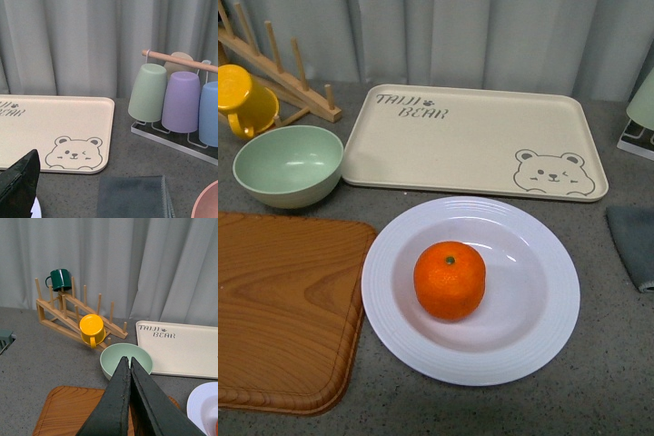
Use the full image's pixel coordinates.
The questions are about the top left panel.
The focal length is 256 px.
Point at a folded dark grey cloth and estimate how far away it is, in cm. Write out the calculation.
Pixel: (134, 211)
Endpoints: (97, 213), (173, 211)
Apparent size = sqrt((173 - 97)**2 + (213 - 211)**2) = 76 px
Real size ~ 12.3 cm
Depth = focal length * real size / apparent size = 256 * 12.3 / 76 = 41.4 cm
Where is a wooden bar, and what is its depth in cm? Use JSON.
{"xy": [208, 67], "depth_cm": 50.6}
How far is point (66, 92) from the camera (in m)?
0.750
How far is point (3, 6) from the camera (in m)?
0.629
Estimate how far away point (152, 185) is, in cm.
44.7
